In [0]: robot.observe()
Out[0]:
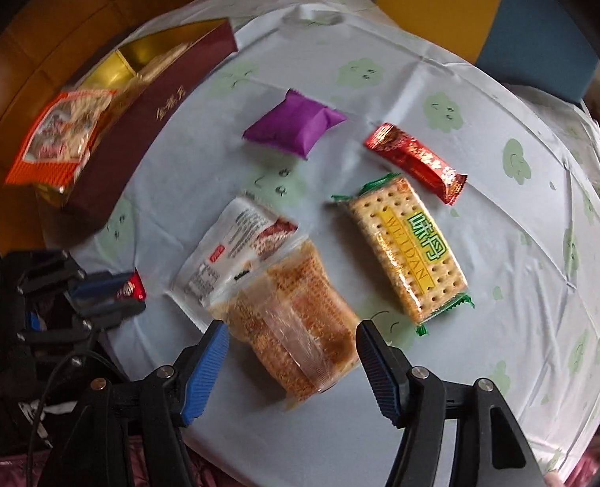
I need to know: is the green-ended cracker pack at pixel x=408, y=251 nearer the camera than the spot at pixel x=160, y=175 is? yes
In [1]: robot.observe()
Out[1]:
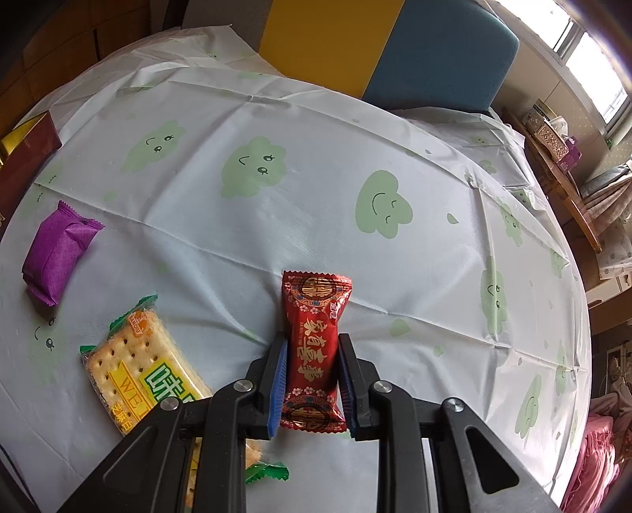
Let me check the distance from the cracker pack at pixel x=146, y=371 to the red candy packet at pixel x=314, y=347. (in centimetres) ~7.8 cm
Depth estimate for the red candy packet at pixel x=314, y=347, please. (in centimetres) ~10.6 cm
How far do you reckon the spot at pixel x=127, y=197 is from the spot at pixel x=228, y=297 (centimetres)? ~10.7 cm
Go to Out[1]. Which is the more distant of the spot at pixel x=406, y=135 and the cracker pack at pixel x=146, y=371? the spot at pixel x=406, y=135
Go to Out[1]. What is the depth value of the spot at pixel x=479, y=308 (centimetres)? ~15.3 cm
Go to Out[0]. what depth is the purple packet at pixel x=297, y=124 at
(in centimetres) ~15.6 cm
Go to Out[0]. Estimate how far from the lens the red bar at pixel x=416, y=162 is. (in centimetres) ~16.1 cm
